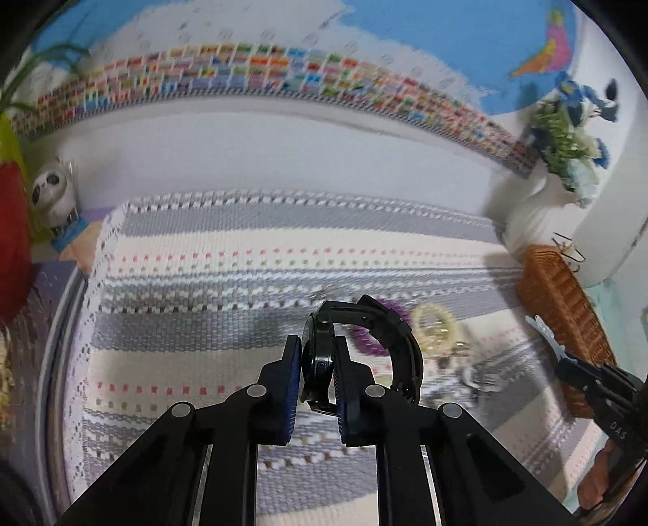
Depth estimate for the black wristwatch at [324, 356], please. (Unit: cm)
9.8 centimeters.

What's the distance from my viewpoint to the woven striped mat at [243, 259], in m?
0.221 meters.

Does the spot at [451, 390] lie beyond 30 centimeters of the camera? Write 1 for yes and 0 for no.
0

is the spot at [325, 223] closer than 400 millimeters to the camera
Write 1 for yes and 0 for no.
1

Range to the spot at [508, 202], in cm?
37.7 centimeters.

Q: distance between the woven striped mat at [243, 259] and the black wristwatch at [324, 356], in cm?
14.9 centimeters.

